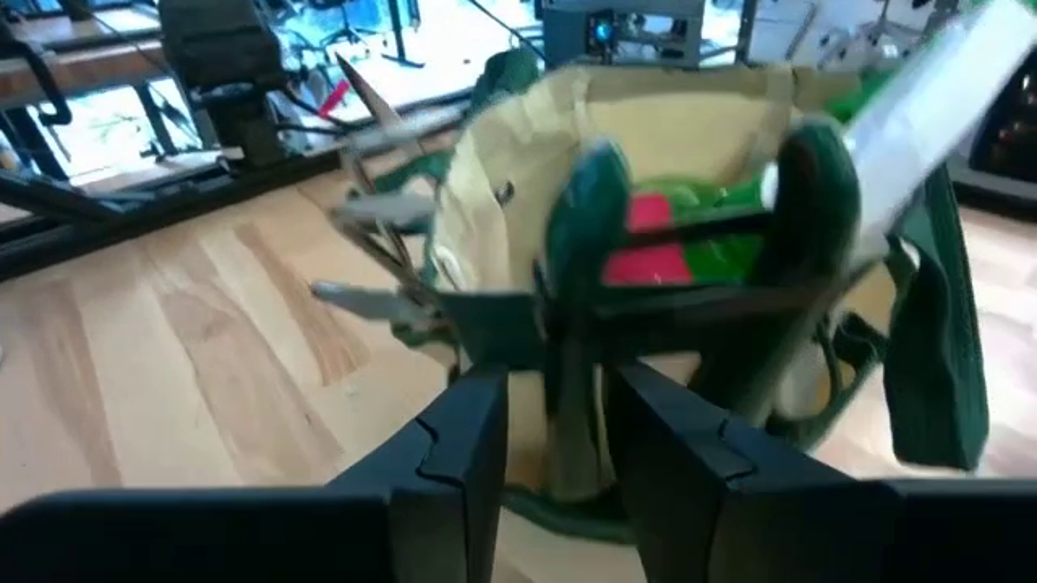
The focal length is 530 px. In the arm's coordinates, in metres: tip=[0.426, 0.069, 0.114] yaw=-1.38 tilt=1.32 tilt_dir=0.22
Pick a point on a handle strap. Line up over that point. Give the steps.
Handle strap: at (571, 350)
Spot straight below the gripper: below the image
Offset right in the image ≈ 0.001 m
Offset up in the image ≈ -0.016 m (measured parallel to the ground, though from here the point appears above the landing spot)
Image right, in the arm's axes = (cos(yaw), sin(yaw)) = (cos(-1.38), sin(-1.38)) = (0.190, -0.982)
Image up, in the arm's axes = (-sin(yaw), cos(yaw)) = (0.982, 0.190)
Move = offset right × image right + offset up × image up = 0.001 × (0.190, -0.982) + (-0.016) × (0.982, 0.190) = (-0.016, -0.004) m
Goal = tip + move = (0.426, 0.069) + (-0.016, -0.004) = (0.410, 0.065) m
Distance to move = √((-0.016)² + (-0.004)²) = 0.016 m
Already lined up (within 0.02 m)? 0.016 < 0.02, so yes
